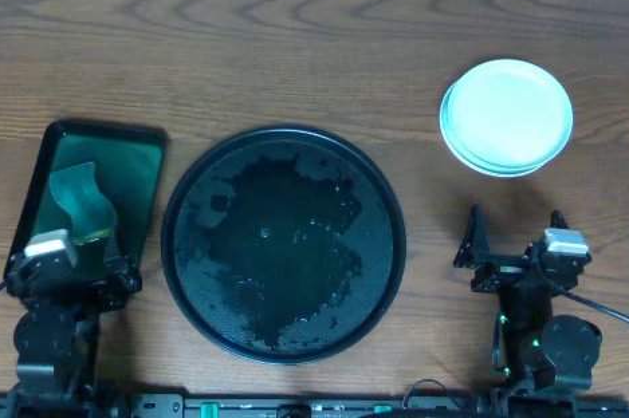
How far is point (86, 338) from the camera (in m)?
0.65
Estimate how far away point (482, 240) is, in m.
0.71
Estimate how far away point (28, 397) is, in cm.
58.9
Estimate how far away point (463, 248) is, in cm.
75.1
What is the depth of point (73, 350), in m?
0.58
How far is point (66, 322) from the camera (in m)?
0.58
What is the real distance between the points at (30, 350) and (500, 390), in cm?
48.5
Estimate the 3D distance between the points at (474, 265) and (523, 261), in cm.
5.5
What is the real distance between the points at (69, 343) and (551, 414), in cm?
49.1
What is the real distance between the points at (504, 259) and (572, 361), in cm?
13.9
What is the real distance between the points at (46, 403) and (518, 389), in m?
0.48
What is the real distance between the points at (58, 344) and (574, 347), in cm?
49.0
